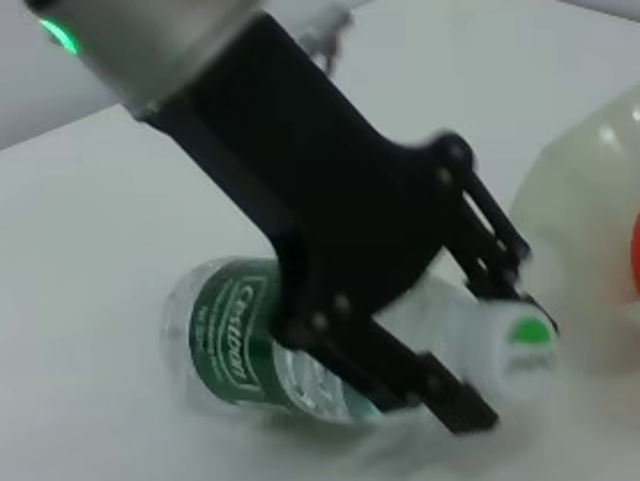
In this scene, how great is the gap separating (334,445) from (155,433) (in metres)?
0.083

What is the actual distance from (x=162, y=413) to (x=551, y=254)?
0.177 m

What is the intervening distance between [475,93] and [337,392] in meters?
0.363

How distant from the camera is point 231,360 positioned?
0.507 meters

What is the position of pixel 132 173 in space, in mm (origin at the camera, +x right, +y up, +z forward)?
(-111, 40, 825)

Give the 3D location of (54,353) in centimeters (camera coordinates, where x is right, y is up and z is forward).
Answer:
(-12.4, -5.2, 65.1)

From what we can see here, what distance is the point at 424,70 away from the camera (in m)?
0.858

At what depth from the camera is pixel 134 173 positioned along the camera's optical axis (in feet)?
2.703

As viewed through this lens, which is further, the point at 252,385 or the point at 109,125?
the point at 109,125

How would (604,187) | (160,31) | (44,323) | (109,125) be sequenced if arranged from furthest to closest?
(109,125) → (44,323) → (604,187) → (160,31)

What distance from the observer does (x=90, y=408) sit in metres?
0.599

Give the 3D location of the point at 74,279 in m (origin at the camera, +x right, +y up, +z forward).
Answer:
(-0.126, -0.020, 0.717)

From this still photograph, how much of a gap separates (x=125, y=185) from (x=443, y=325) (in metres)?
0.396

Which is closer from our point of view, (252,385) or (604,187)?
(252,385)

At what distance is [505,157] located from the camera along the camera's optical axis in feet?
2.360

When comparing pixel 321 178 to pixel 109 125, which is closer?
pixel 321 178

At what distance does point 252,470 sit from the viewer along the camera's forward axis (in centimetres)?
53.0

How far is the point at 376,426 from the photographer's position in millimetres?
534

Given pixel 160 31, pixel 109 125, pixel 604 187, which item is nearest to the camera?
pixel 160 31

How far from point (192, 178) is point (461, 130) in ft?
0.512

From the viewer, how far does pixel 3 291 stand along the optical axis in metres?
0.726

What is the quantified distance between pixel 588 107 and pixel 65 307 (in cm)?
29.5

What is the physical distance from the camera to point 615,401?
0.511m
